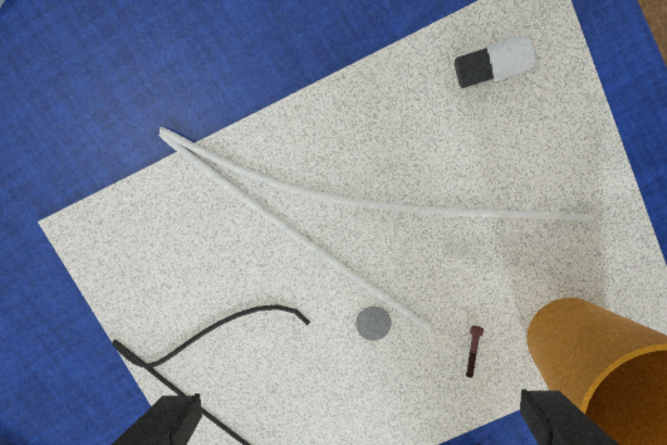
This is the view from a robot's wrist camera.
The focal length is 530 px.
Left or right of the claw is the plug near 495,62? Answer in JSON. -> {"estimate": "right"}
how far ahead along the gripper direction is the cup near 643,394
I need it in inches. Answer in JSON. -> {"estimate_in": 6.7}
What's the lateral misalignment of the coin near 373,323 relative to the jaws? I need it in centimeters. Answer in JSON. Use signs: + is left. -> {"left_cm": -1.0}
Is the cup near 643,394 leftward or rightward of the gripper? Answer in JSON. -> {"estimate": "right"}
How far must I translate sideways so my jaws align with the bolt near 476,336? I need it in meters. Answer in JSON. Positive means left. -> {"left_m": -0.078}
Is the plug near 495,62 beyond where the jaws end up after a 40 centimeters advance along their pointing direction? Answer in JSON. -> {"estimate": false}
